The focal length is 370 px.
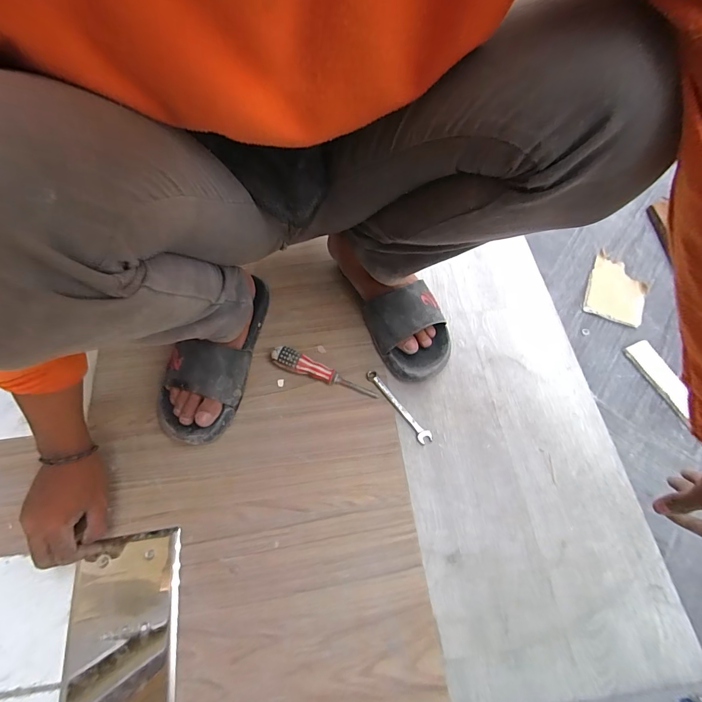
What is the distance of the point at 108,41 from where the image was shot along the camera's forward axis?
196mm

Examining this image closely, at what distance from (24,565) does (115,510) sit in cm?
12.1

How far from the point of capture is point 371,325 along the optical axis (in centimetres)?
58.7

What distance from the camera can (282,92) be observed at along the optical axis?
24.7cm

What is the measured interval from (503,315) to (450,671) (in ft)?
1.591

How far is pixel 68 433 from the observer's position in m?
0.427

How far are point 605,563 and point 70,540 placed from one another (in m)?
0.647

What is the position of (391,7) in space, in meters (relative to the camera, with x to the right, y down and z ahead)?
(0.023, -0.194, 0.207)

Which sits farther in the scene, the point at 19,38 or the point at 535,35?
the point at 535,35

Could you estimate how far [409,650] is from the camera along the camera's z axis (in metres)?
0.427

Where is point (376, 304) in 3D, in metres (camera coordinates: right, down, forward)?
(0.039, -0.071, 0.556)

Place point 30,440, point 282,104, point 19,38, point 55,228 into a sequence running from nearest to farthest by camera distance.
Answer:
point 55,228 → point 19,38 → point 282,104 → point 30,440

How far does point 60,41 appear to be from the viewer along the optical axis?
0.190 metres

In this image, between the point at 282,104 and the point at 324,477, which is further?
the point at 324,477

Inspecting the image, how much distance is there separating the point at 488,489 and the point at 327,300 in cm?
38.0

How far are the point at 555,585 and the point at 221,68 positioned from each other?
61.6 centimetres

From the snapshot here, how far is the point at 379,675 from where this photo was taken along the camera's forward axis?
0.417m

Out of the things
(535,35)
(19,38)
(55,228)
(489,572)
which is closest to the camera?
(55,228)

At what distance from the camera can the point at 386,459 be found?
1.694 feet

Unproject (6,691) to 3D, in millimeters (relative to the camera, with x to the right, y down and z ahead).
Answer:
(-394, 389, 418)

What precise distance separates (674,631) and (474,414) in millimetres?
328

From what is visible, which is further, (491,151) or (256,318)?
(256,318)

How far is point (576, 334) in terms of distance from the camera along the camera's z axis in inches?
23.17
